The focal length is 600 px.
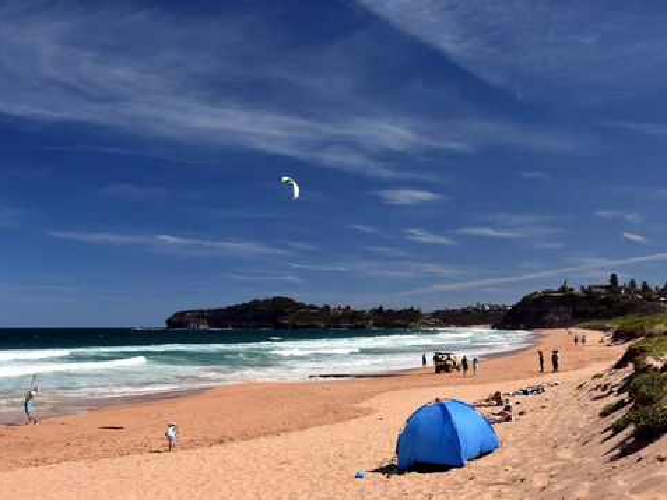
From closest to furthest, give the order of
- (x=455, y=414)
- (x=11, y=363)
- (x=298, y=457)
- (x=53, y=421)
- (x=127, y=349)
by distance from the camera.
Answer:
1. (x=455, y=414)
2. (x=298, y=457)
3. (x=53, y=421)
4. (x=11, y=363)
5. (x=127, y=349)

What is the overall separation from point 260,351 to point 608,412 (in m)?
57.0

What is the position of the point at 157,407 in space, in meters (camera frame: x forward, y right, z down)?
(23.10, -6.74, 6.03)

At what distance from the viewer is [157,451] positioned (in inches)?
588

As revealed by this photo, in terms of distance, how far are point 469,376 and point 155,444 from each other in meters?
19.9

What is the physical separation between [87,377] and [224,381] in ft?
29.0

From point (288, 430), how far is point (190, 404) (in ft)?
25.7

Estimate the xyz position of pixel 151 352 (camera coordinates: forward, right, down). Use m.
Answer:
(63.38, -19.07, 10.81)

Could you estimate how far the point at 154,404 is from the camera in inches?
947

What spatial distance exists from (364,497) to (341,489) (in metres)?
0.79

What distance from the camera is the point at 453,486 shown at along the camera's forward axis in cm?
933

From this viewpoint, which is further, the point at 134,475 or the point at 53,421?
the point at 53,421

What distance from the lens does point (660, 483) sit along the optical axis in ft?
20.7

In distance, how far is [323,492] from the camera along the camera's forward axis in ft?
33.7

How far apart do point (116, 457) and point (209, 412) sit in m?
7.38

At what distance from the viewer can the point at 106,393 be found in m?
28.3

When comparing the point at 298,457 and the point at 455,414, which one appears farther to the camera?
the point at 298,457

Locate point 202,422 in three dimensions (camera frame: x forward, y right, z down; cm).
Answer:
(1954, -426, 561)

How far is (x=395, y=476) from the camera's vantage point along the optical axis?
1062 cm

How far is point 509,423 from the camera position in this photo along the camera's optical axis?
44.6 feet

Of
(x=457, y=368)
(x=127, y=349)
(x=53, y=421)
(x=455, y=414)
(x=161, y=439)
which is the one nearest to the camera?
(x=455, y=414)

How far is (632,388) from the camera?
10939 millimetres
